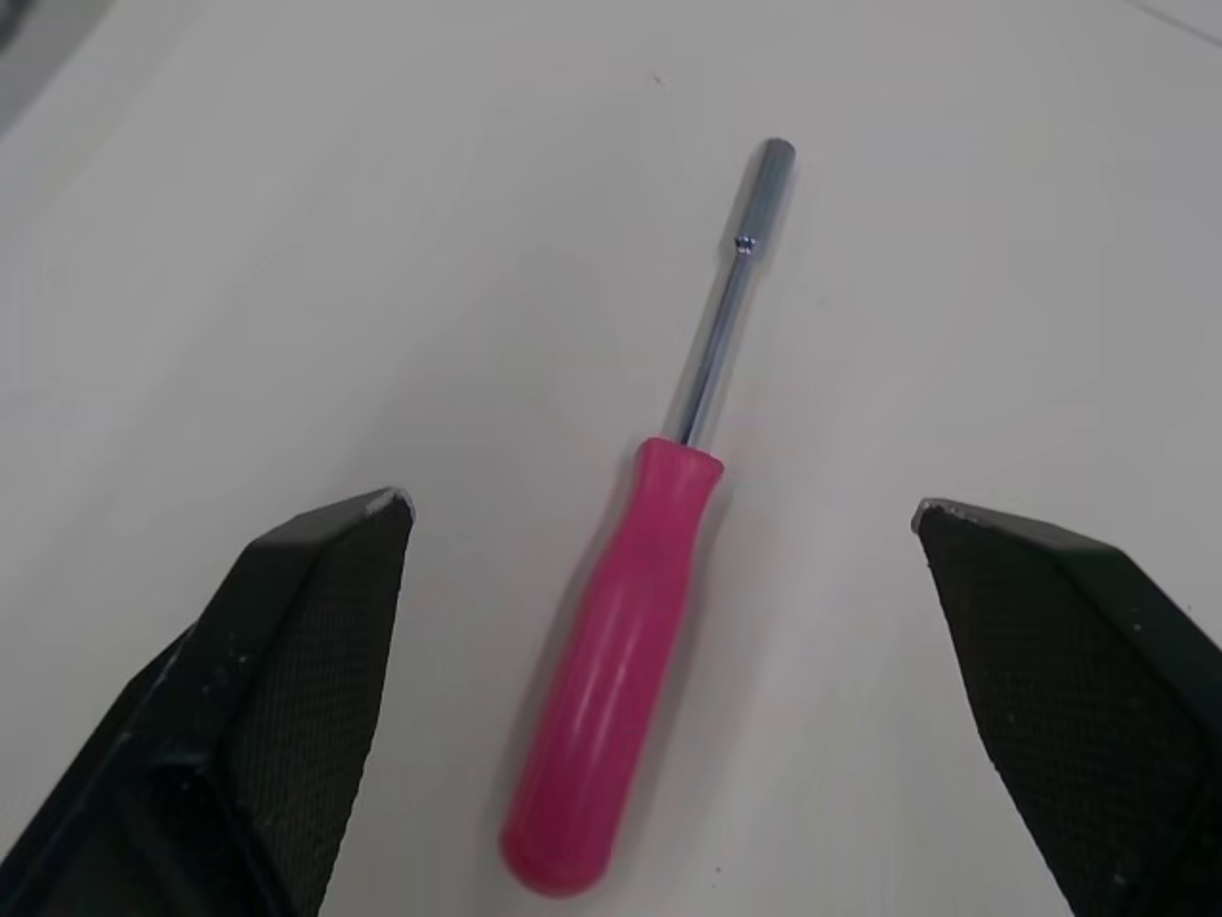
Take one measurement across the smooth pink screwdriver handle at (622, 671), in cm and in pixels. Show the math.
Physical size ~ 1.8 cm
Edges: (566, 654), (660, 684)
Size in pixels = sqrt((660 - 566)**2 + (684 - 654)**2) = 99 px
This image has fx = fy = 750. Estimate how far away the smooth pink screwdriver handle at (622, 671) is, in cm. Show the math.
Distance from the camera = focal length * physical size / size in pixels = 750 * 1.8 / 99 = 13.6 cm
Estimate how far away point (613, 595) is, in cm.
13.9
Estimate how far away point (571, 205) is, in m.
0.17
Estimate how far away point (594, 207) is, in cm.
17.1
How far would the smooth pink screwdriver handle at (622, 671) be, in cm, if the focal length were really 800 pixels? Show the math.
Distance from the camera = focal length * physical size / size in pixels = 800 * 1.8 / 99 = 14.5 cm
